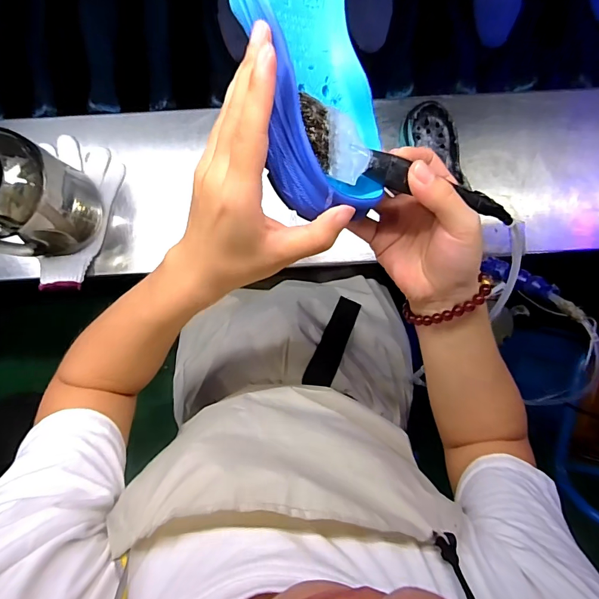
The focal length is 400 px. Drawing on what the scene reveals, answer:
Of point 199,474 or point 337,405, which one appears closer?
point 199,474

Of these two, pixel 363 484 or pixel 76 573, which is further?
pixel 363 484

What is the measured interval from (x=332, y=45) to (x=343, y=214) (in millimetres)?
111

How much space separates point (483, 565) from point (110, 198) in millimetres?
585

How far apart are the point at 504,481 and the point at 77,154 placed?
64.4cm

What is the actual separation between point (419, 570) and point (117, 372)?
0.840 ft

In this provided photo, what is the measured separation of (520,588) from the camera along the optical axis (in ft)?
0.67

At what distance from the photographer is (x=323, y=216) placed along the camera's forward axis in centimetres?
23.0

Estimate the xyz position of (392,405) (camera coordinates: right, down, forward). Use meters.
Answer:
(0.111, 0.127, 0.482)

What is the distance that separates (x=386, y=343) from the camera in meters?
0.55

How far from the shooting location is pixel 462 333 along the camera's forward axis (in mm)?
309

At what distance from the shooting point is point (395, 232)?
294 millimetres

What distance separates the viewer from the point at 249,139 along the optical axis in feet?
0.66

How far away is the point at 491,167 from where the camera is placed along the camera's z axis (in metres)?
0.59

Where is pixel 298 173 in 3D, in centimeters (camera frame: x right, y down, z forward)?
(-0.1, -7.1, 22.8)

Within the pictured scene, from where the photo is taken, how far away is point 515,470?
304 mm

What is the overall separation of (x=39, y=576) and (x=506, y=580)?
0.23 meters

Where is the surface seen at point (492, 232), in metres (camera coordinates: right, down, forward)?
(0.286, -0.099, 0.594)

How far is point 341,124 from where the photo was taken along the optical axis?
0.23 meters

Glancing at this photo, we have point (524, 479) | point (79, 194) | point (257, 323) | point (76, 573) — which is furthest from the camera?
point (79, 194)

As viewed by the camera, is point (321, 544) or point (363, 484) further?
point (363, 484)

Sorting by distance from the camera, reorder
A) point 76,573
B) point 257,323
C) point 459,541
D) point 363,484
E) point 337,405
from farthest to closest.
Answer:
point 257,323 → point 337,405 → point 363,484 → point 459,541 → point 76,573

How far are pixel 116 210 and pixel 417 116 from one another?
44.6cm
